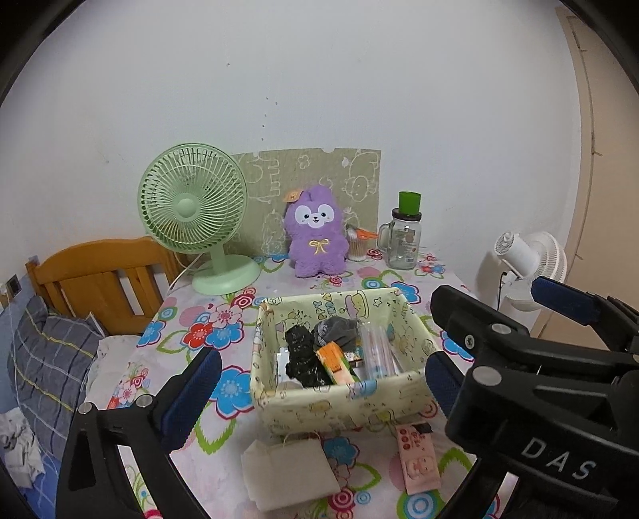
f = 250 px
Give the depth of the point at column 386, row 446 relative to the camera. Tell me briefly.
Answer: The point at column 386, row 446 appears at a camera distance of 23.0 centimetres.
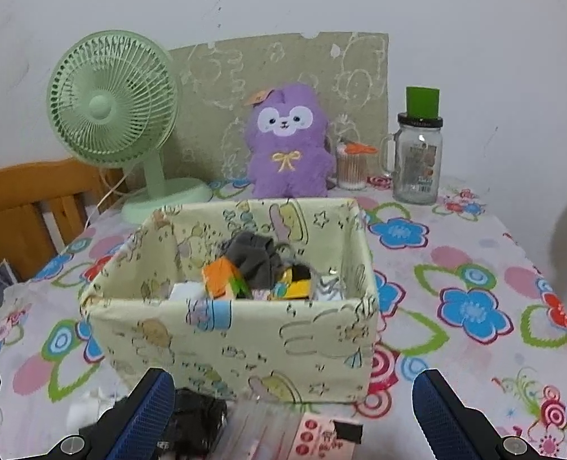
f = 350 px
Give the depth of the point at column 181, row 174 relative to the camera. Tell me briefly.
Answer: The point at column 181, row 174 appears at a camera distance of 70.9 centimetres.
